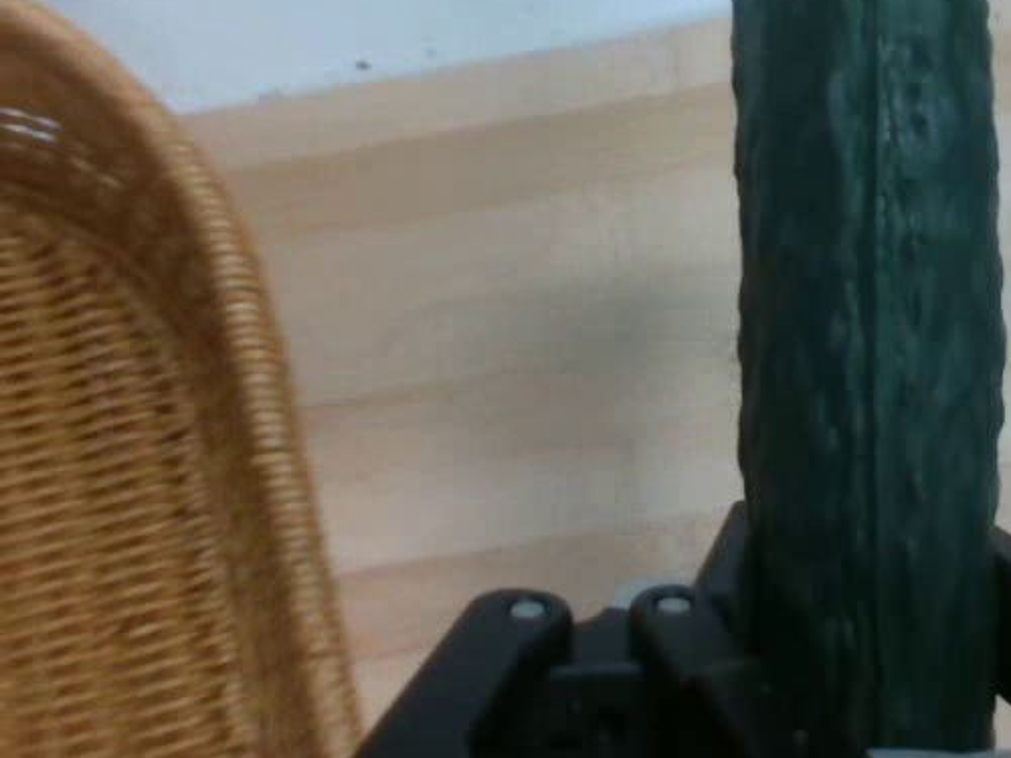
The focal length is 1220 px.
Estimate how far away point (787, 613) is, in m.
0.141
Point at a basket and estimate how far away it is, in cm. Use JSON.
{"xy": [176, 676], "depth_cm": 32.5}
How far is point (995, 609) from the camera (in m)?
0.144
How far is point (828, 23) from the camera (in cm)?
14.0
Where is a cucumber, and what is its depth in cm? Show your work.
Location: (874, 332)
Edges: (740, 304), (999, 301)
Size in pixels = √((999 − 740)² + (304 − 301)²) = 259 px
Actual size ≈ 3.0 cm
Depth = focal length × actual size / size in pixels = 1220 × 3.0 / 259 = 14.1 cm
